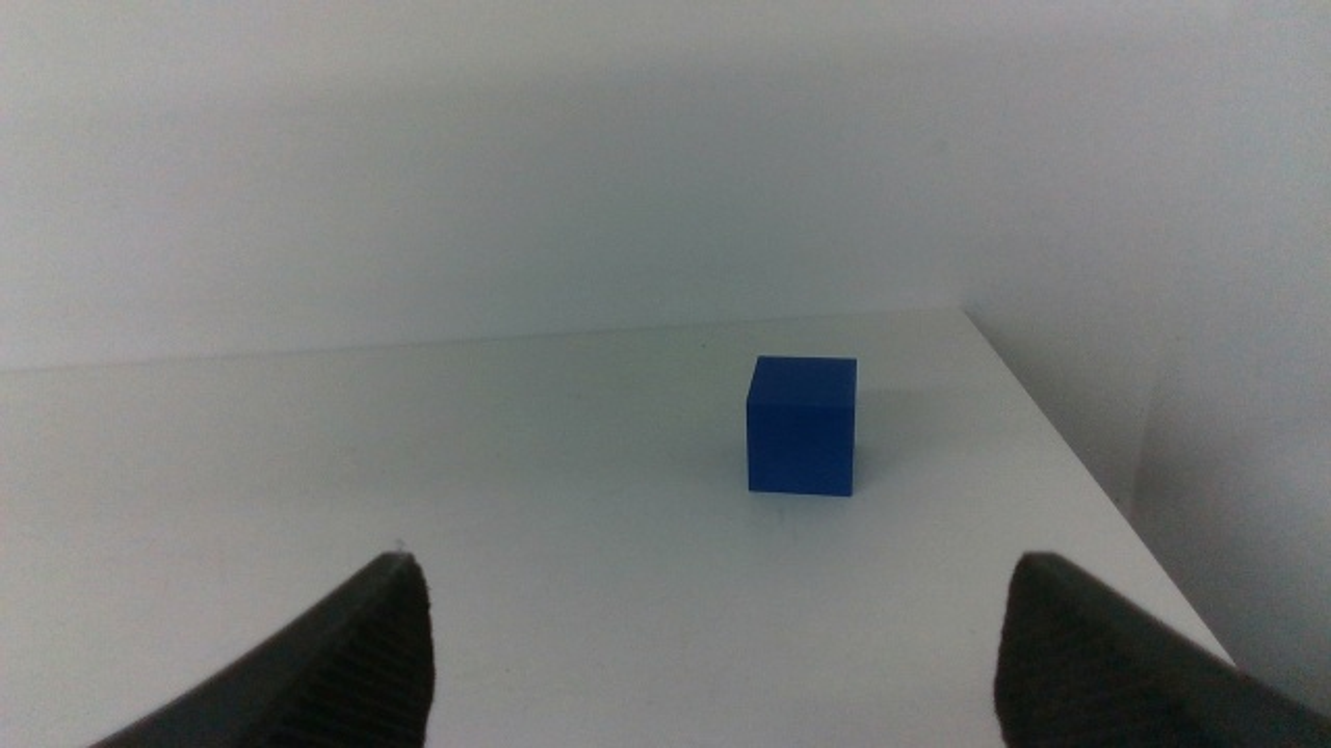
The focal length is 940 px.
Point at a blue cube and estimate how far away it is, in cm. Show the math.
Location: (801, 391)
Opposite edges: (798, 494), (803, 359)
Size in the image = √((803 − 798)² + (494 − 359)²) = 135 px
Actual size ≈ 6.8 cm
Distance from the camera = focal length × actual size ÷ size in the image = 940 × 6.8 ÷ 135 = 47.3 cm
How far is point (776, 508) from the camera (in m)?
0.454
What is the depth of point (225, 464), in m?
0.528
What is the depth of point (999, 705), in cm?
12.0
